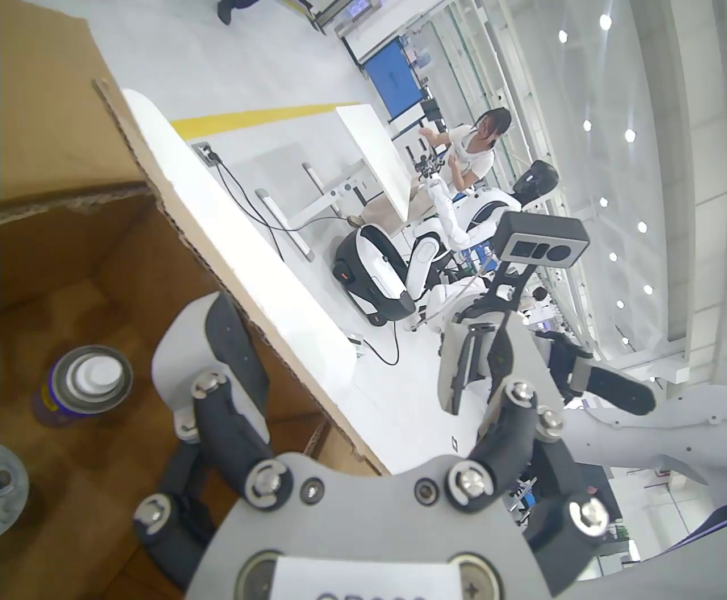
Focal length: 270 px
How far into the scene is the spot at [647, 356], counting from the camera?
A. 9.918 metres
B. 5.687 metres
B
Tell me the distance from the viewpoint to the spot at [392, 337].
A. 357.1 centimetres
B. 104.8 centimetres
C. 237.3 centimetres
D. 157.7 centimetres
C
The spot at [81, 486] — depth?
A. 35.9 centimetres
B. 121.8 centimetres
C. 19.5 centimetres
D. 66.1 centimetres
C
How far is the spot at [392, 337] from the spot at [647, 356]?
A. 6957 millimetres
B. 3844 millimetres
A
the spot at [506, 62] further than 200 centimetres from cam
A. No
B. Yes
B
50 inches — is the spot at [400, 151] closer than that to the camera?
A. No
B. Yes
A
